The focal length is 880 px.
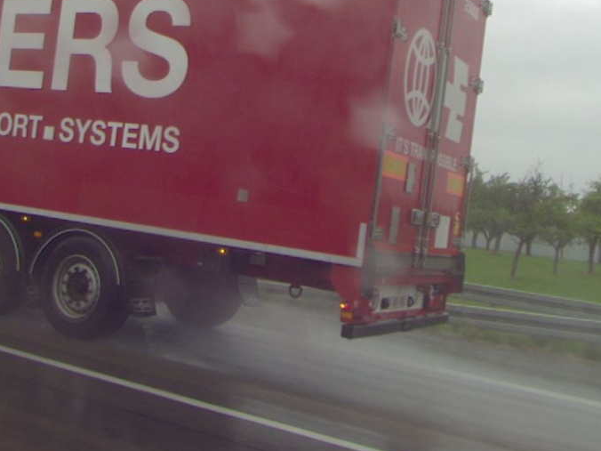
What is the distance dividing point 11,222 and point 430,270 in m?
4.45

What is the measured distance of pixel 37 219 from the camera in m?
8.54

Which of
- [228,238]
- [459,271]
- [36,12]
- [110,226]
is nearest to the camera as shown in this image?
[459,271]

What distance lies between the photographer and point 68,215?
8.43 metres

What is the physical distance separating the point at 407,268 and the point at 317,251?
2.57 feet

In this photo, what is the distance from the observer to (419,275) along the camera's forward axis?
6.82 metres

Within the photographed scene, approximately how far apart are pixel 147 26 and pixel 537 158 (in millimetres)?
3936

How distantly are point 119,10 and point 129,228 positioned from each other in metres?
2.03

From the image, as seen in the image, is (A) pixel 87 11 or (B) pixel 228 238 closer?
(B) pixel 228 238

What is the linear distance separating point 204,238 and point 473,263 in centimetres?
231

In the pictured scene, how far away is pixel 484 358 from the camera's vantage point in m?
6.67

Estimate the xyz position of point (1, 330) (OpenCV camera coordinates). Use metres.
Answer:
(-2.89, 0.98, 8.32)

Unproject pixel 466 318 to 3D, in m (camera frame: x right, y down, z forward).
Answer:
(1.33, 0.72, 7.19)

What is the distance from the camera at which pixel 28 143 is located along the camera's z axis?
28.5 feet

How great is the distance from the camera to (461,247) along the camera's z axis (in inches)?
267

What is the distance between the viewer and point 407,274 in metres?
6.88

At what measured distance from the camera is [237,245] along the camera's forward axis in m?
7.56

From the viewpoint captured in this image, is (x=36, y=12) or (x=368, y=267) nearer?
(x=368, y=267)

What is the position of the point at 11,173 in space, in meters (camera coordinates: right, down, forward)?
(-2.98, -0.52, 8.82)

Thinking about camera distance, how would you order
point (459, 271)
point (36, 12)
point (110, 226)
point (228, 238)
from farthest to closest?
point (36, 12)
point (110, 226)
point (228, 238)
point (459, 271)

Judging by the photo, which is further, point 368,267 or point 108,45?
point 108,45

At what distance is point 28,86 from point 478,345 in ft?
16.7

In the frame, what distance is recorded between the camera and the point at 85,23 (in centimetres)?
845
